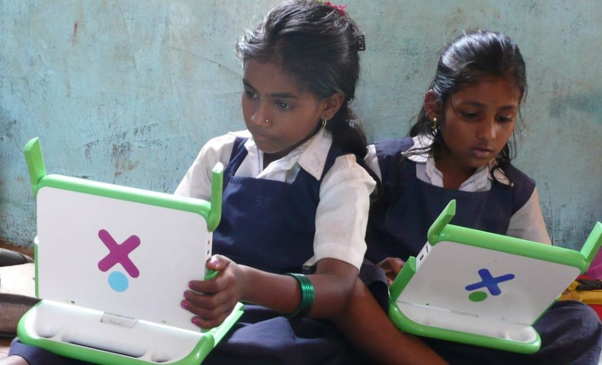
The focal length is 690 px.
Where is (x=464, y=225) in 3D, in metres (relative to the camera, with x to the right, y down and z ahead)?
(0.39, 0.10, 1.64)

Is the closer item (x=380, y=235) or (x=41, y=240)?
(x=41, y=240)

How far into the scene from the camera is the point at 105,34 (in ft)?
6.73

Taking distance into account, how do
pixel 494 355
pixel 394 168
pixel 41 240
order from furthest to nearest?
pixel 394 168 → pixel 494 355 → pixel 41 240

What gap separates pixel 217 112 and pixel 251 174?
54cm

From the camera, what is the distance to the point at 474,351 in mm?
1353

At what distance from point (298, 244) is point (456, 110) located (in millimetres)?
495

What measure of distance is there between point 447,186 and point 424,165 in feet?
0.25

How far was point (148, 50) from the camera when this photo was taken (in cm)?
203

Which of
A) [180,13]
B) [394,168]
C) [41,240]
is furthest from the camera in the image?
[180,13]

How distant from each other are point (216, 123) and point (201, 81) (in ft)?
0.42

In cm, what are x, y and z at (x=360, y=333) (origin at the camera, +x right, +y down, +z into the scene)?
(12, 30, 135)

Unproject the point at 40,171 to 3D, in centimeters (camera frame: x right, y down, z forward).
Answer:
(-40, -2, 106)

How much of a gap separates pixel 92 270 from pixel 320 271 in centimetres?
46

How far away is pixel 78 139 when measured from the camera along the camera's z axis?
2170 millimetres

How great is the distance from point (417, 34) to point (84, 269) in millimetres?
1159

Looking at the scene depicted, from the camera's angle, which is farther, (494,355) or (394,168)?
(394,168)

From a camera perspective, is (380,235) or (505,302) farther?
(380,235)

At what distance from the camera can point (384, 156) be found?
1.69m

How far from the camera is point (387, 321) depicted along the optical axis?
1342 millimetres

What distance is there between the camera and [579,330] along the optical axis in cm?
137

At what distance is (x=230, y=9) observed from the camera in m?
1.95

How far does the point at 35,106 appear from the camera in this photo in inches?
85.7
